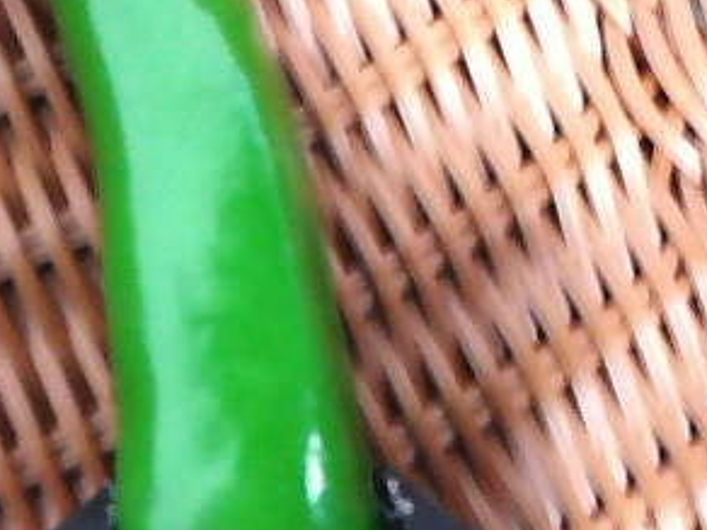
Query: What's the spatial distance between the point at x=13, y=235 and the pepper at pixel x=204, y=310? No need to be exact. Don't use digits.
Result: five centimetres
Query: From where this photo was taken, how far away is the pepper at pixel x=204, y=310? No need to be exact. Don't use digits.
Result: eleven centimetres
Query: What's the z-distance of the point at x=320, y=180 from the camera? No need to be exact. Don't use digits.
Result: fifteen centimetres
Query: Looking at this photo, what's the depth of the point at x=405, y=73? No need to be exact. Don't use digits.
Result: fifteen centimetres
